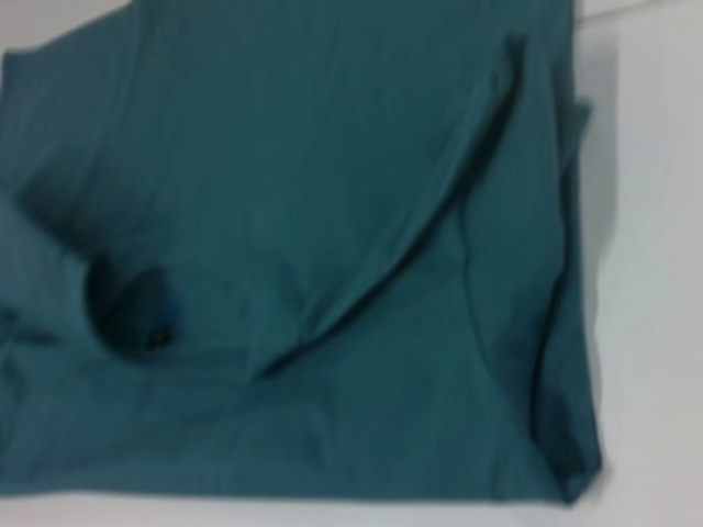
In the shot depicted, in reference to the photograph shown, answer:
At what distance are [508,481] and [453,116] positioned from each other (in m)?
0.194

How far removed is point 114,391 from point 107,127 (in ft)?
0.748

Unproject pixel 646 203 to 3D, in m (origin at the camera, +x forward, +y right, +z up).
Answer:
(0.298, 0.128, 0.028)

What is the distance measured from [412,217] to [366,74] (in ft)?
0.374

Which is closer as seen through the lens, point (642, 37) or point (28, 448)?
point (642, 37)

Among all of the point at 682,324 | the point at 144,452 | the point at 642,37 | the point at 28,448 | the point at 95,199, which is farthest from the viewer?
the point at 95,199

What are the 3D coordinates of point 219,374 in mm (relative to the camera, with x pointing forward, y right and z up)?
(379, -79, -62)

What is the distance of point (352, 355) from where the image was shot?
1.115 ft

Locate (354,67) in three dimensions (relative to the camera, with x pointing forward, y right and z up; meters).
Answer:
(0.422, -0.002, 0.126)

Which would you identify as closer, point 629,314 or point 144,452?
point 629,314

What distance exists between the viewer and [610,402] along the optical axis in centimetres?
27.4

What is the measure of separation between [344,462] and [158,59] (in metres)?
0.369

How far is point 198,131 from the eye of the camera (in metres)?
0.475

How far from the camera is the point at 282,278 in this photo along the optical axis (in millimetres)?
383

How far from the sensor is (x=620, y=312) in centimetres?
28.5

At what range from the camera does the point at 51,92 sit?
598mm

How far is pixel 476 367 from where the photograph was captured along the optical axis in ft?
0.994

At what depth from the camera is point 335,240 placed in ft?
1.231

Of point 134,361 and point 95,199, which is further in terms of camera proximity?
point 95,199

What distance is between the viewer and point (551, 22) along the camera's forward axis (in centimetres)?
35.9

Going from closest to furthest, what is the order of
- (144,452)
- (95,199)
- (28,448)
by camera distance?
(144,452) < (28,448) < (95,199)

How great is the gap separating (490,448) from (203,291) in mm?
205

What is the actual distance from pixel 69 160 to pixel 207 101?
140mm
